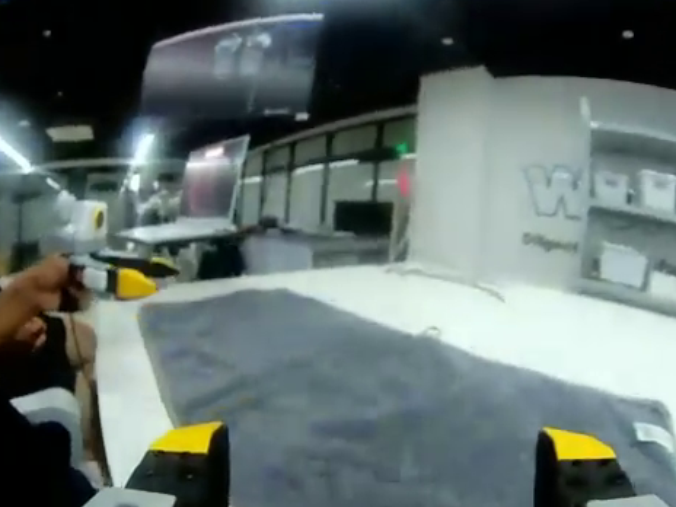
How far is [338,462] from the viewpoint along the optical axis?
0.576 ft

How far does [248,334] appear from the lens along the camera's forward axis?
40.4cm

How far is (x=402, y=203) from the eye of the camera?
3024 millimetres

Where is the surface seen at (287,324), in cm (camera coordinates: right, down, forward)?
(-7.7, 10.5, 45.3)

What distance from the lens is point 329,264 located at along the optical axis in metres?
2.664

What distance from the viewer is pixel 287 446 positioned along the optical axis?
0.624 ft

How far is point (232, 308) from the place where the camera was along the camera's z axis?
1.681ft

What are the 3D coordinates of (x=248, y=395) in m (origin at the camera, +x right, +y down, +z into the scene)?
(-0.086, 0.127, 0.255)

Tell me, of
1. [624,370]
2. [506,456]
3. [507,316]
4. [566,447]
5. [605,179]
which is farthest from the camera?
[605,179]

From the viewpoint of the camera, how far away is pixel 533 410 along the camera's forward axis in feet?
0.720

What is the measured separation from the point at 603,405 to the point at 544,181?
2.730 m

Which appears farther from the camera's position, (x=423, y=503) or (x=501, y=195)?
(x=501, y=195)

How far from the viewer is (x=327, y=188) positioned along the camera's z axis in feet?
16.146

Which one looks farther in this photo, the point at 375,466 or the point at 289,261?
the point at 289,261

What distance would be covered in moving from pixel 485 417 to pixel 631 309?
900 millimetres

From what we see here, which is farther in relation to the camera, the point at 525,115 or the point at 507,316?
the point at 525,115

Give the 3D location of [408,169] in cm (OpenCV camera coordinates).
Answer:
(71.8, -89.0, 309.9)

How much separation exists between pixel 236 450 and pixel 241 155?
73.6 cm

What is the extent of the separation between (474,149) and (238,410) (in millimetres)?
2959

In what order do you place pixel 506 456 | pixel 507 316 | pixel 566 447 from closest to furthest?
pixel 566 447, pixel 506 456, pixel 507 316

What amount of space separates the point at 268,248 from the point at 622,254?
2953mm

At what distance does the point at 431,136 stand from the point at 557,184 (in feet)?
4.352

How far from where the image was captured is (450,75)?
270.1 centimetres
